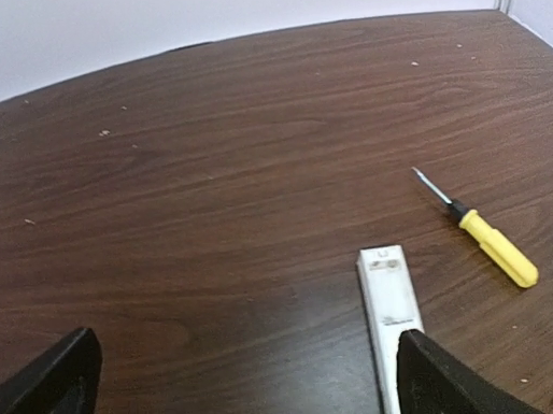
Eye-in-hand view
the screwdriver at (494, 242) lateral offset from jaws	Right 196 millimeters
the screwdriver at (494, 242) forward offset from the gripper tips along the tool axis	129 millimeters
